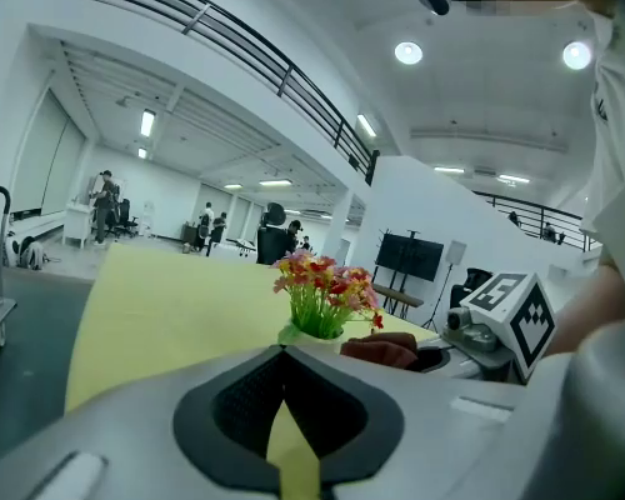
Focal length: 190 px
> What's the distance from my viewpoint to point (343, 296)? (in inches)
10.2 inches, roughly.
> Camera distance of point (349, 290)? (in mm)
I'd estimate 264 millimetres.
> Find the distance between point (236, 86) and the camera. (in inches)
Roughly 66.0 inches from the viewpoint.
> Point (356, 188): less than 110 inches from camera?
No
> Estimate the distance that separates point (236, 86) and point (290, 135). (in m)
It's about 0.972 metres.
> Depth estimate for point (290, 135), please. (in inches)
Roughly 96.2 inches.
